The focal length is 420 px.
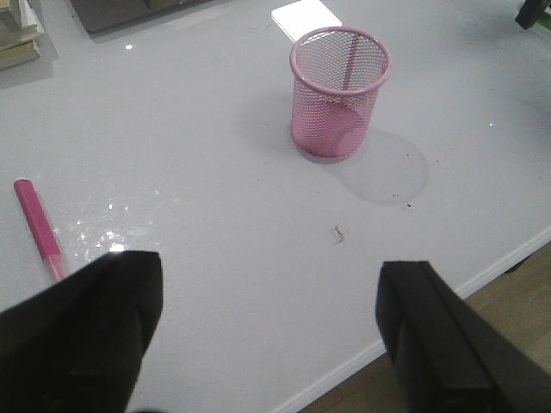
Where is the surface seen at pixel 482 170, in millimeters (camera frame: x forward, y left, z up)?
(429, -208, 17)

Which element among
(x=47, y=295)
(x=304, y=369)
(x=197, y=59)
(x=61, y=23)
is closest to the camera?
(x=47, y=295)

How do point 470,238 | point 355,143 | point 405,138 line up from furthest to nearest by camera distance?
point 405,138 > point 355,143 > point 470,238

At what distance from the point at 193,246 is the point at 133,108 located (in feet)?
0.623

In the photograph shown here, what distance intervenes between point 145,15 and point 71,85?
0.138 meters

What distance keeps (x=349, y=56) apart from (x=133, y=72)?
0.259 meters

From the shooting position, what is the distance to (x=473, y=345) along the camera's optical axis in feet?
0.256

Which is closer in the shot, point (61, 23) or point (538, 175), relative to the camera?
point (538, 175)

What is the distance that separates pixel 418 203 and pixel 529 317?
2.999 ft

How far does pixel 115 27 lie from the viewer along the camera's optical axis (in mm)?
551

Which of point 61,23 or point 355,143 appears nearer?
point 355,143

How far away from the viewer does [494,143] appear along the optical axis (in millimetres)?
448

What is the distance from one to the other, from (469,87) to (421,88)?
0.183 feet

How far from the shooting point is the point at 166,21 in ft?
1.838

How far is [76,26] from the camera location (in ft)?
1.819

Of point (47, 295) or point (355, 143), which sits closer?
point (47, 295)

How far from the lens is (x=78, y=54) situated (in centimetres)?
52.4

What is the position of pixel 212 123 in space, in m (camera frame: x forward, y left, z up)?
(0.464, 0.070, 0.070)

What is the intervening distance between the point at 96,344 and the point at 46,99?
48.4cm

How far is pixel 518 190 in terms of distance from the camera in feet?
1.364

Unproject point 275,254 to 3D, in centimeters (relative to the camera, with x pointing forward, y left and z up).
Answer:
(37.9, 0.0, -6.0)

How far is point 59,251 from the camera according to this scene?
376 millimetres

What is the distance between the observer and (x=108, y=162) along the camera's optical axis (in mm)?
435
